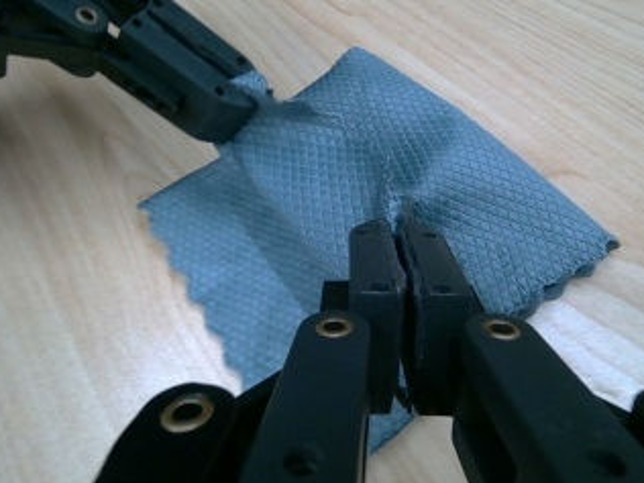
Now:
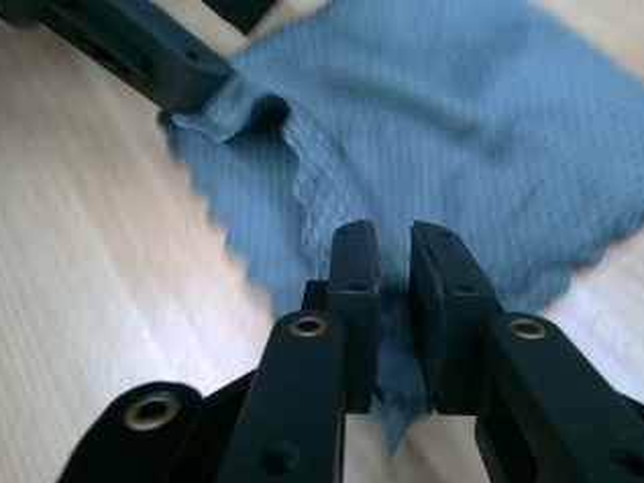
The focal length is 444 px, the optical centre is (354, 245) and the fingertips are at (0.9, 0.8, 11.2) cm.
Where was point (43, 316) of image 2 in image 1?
[10, 402]
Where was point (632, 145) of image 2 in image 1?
[542, 227]
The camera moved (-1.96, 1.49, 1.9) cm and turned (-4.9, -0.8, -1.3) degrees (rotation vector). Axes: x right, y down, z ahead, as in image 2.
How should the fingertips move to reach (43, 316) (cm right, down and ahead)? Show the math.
Same point in image 1: (10, 402)
Lens distortion: small
With the camera's turn undone = (10, 402) rotated by (4.9, 0.8, 1.3) degrees = (25, 352)
Disparity in y = 352 − 316 = 36 px
Pixels from centre = 352 − 245 = 107 px
Depth = (focal length × move down − pixels from centre × move ahead) ÷ disparity = (444 × 1.49 − 107 × 1.9) ÷ 36 = (661.56 − 203.3) ÷ 36 = 458.26 ÷ 36 = 12.7 cm
Right of the camera = (x − centre x) × depth ÷ focal length = (43 − 354) × 12.7 ÷ 444 = -8.9 cm
Down from the camera = (y − centre y) × depth ÷ focal length = (316 − 245) × 12.7 ÷ 444 = 2.0 cm
Offset = (right, down, depth) − fingertips = (-8.9, 2.0, 12.7) − (0.9, 0.8, 11.2) = (-9.8, 1.2, 1.5) cm
If I closed now, would that point be between the fingertips? no
